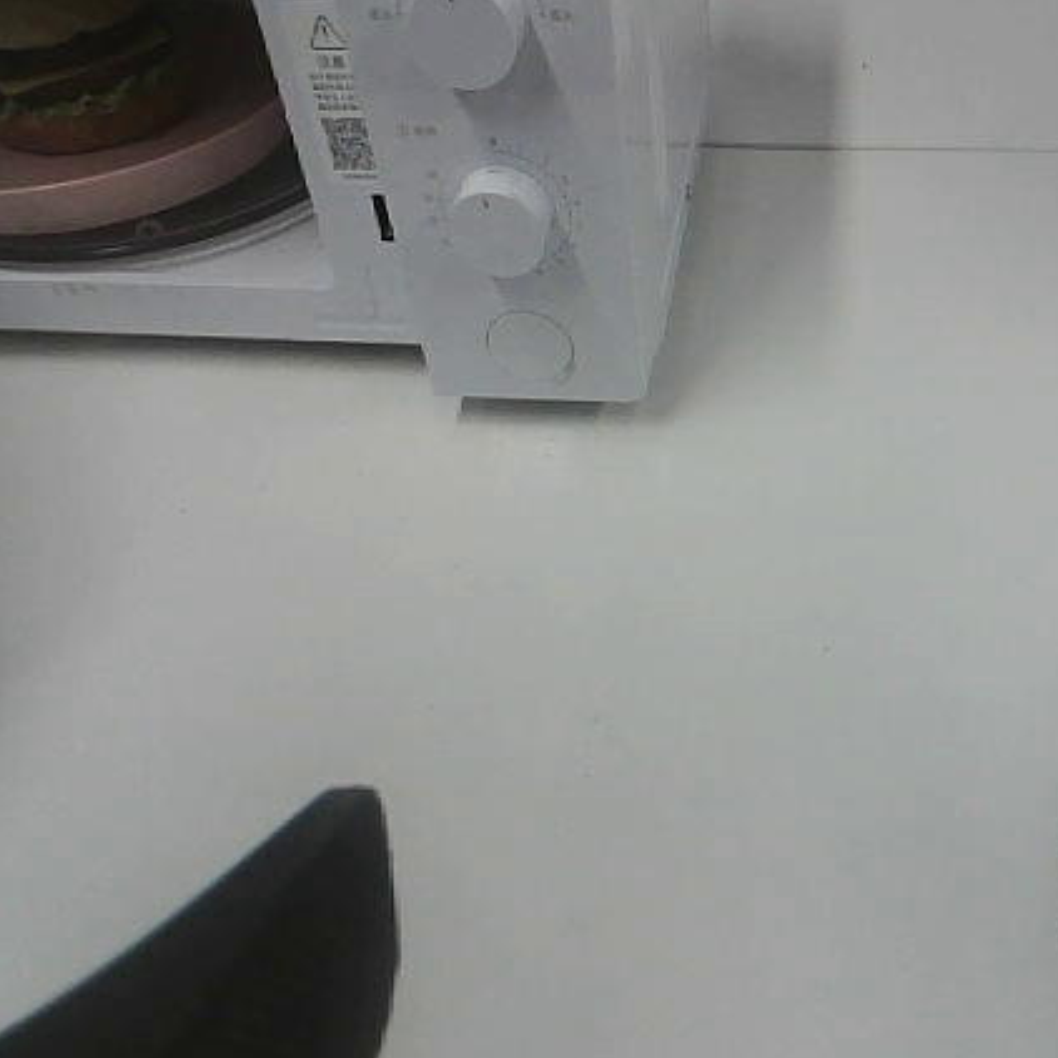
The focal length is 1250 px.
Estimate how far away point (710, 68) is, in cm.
76.7
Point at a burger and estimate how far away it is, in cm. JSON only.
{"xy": [58, 63], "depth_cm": 52.8}
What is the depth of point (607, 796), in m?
0.417
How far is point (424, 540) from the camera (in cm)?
50.2
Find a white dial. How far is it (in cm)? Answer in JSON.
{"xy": [467, 18], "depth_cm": 39.8}
